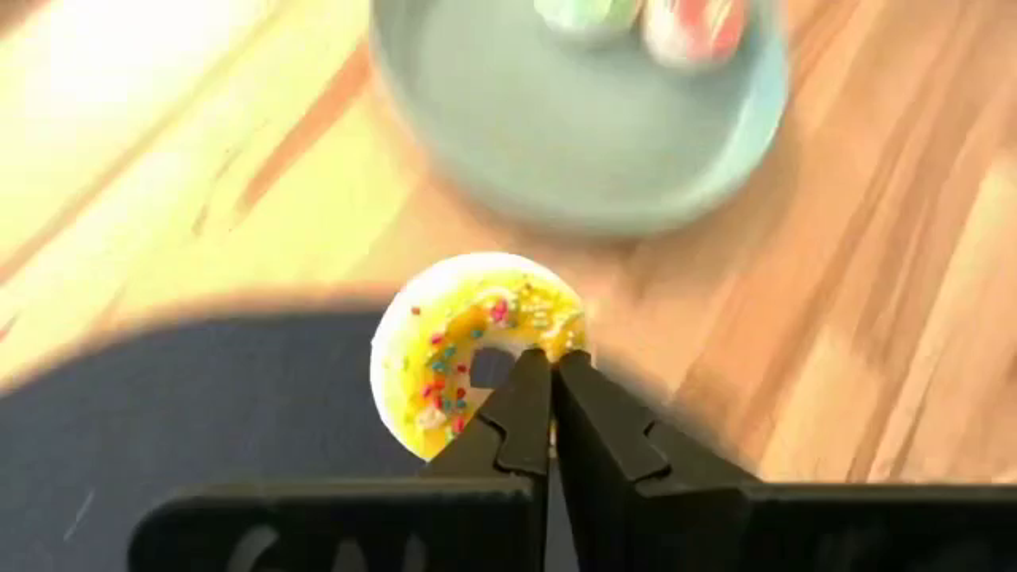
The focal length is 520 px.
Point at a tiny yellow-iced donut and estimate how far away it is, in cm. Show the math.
Pixel: (461, 343)
Edge pixels: (374, 401), (554, 274)
Size in pixels = √((554 - 374)² + (401 - 274)²) = 220 px
Actual size ≈ 4.4 cm
Depth = focal length · actual size / size in pixels = 520 · 4.4 / 220 = 10.4 cm
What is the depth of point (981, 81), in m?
0.282
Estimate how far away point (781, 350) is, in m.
0.218
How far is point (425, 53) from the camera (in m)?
0.219
